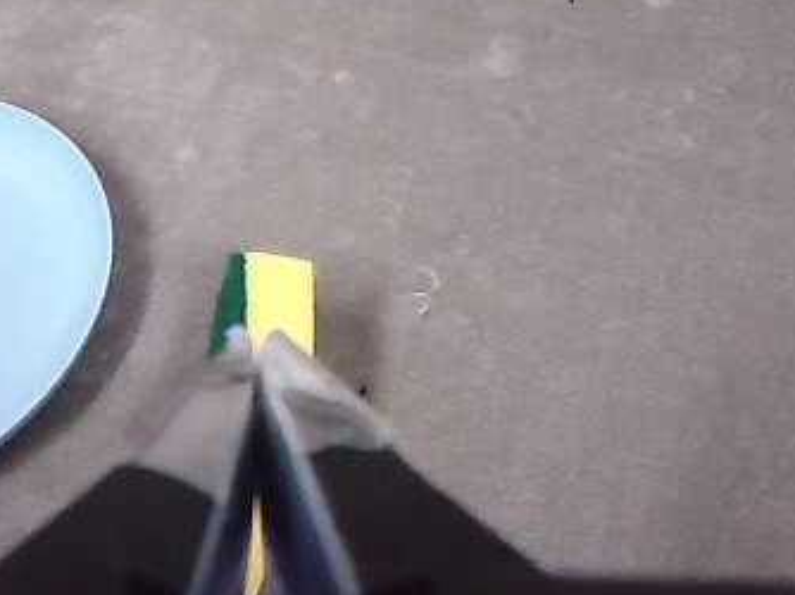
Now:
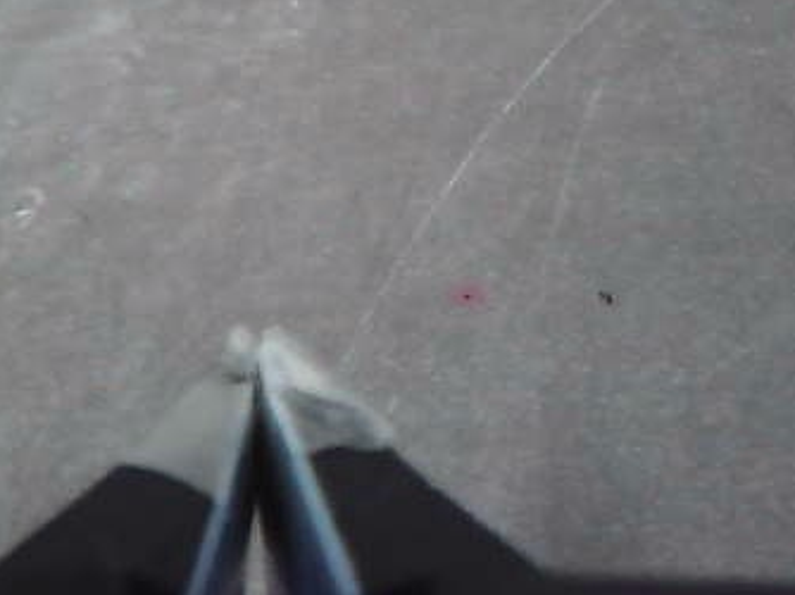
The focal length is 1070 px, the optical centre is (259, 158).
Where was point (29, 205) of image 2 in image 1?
[425, 288]
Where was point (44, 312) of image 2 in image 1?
[442, 423]
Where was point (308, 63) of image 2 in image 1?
[697, 190]
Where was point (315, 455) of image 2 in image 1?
on the gripper
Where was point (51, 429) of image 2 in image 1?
hidden
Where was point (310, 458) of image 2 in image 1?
on the gripper
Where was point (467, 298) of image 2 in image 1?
out of view
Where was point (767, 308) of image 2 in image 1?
out of view
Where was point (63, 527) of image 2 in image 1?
on the gripper
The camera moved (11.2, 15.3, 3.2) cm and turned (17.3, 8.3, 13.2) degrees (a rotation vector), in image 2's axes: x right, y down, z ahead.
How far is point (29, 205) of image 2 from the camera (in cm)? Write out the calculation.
Match in image 1: (425, 288)
Lens distortion: small
Corrected for the turn = (425, 288) rotated by (-17.3, -8.3, -13.2) degrees = (342, 605)
Shift in y = 605 - 205 = 400 px
Pixels from centre = 605 - 158 = 447 px
Depth = (focal length × move down - pixels from centre × move ahead) / shift = (1070 × 15.3 - 447 × 3.2) / 400 = (16371 - 1430.4) / 400 = 14940.6 / 400 = 37.4 cm
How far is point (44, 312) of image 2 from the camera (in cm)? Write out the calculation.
Match in image 1: (442, 423)
Lens distortion: small
Corrected for the turn = (442, 423) rotated by (-17.3, -8.3, -13.2) degrees = (400, 755)
Shift in y = 755 - 312 = 443 px
Pixels from centre = 755 - 158 = 597 px
Depth = (focal length × move down - pixels from centre × move ahead) / shift = (1070 × 15.3 - 597 × 3.2) / 443 = (16371 - 1910.4) / 443 = 14460.6 / 443 = 32.6 cm
